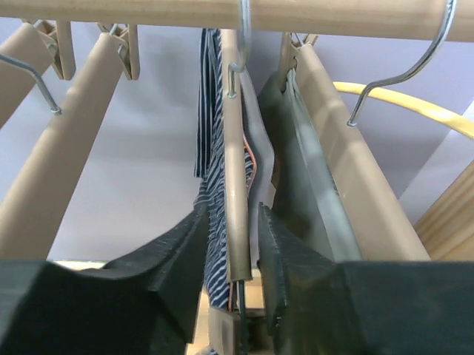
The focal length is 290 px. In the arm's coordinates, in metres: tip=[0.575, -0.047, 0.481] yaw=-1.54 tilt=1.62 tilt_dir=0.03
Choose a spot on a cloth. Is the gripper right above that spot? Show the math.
Cloth: pixel (308, 206)
Where the gripper would land: (232, 212)
Offset right in the picture ~ 0.052 m
Offset up in the picture ~ 0.033 m
Picture right, in the arm's axes = (cos(yaw), sin(yaw)) = (cos(-1.54), sin(-1.54)) = (0.031, -1.000)
Picture up, in the arm's axes = (-sin(yaw), cos(yaw)) = (1.000, 0.031)
Move = offset right * picture right + offset up * picture up = 0.052 * (0.031, -1.000) + 0.033 * (1.000, 0.031) = (0.035, -0.051) m
New position = tip + move = (0.575, -0.047) + (0.035, -0.051) = (0.610, -0.098) m
Length of the move = sqrt(0.035**2 + (-0.051)**2) = 0.062 m
Lined up (within 0.02 m)? 0.062 >= 0.02, so no
